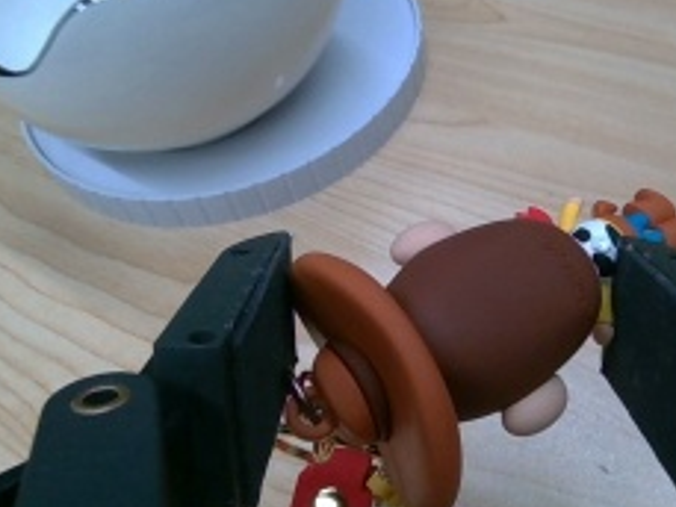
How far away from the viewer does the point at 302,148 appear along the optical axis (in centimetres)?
22.9

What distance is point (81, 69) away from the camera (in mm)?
179

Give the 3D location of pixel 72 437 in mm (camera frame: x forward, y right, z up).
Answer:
(63, -25, -18)

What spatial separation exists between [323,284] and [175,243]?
0.16 metres

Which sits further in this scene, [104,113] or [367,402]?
[104,113]

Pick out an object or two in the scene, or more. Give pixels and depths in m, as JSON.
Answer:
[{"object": "white cracked-egg shell", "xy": [146, 42], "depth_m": 0.175}]

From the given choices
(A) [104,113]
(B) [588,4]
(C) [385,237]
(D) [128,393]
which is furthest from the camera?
(B) [588,4]

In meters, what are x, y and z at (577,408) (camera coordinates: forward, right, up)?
(0.172, 0.066, -0.043)

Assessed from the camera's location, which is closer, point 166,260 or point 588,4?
point 166,260

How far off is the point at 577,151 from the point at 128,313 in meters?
0.17

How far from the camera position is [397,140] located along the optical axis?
0.800 feet

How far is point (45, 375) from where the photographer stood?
0.21 meters

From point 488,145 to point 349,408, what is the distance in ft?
0.56

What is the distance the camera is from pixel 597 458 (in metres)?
0.16

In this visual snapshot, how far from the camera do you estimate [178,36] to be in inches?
6.95

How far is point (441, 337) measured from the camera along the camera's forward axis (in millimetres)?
83

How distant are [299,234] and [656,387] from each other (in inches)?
6.12

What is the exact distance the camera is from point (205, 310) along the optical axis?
0.265 feet
